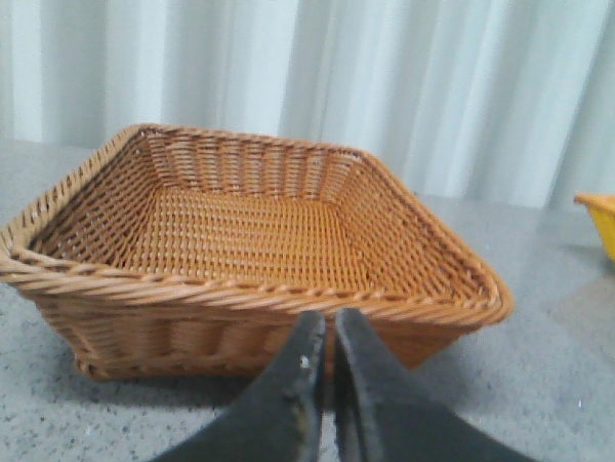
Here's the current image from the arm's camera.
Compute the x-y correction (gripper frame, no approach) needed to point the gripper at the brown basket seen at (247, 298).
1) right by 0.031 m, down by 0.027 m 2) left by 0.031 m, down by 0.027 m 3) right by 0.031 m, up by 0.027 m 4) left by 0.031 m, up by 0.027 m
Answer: 2) left by 0.031 m, down by 0.027 m
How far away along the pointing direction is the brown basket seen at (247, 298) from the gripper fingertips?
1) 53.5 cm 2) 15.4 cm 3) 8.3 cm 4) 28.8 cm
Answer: 3) 8.3 cm
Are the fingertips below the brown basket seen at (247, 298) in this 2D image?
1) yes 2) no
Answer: 1) yes
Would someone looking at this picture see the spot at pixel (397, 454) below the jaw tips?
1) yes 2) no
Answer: 1) yes
